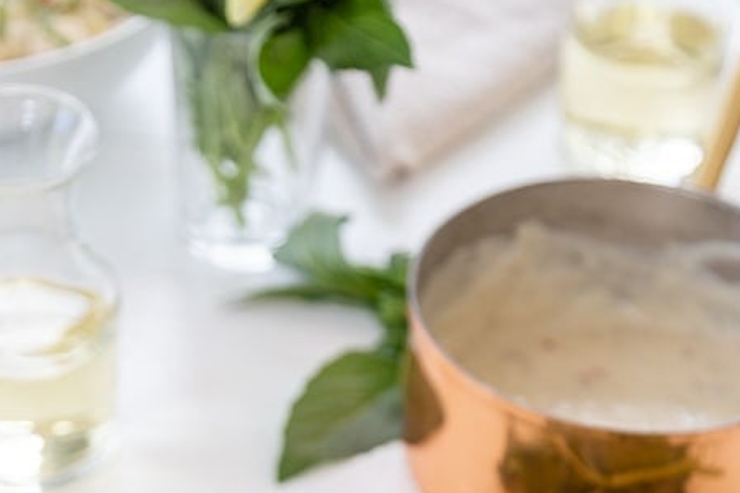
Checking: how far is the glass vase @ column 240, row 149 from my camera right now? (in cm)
104.7
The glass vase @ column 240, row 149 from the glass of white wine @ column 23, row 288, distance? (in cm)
10.6
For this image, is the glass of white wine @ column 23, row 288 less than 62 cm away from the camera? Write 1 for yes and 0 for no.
0
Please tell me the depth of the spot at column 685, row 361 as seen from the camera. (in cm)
102.1
